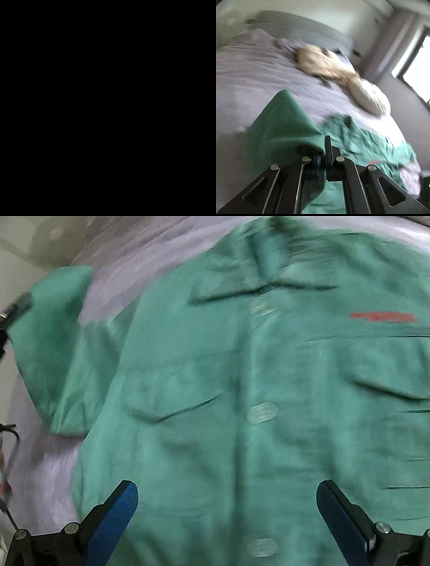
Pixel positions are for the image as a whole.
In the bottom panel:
Out of point (170, 400) and the green shirt at (267, 410), closest to the camera is the green shirt at (267, 410).
Measured from the camera, the closer of point (195, 335) and point (93, 324) is point (195, 335).
Point (197, 539) sits 0.152 m from the camera.
The picture puts point (174, 534) at a depth of 0.163 m.
Going straight from the green shirt at (267, 410) to point (195, 335) covers 0.125 m.
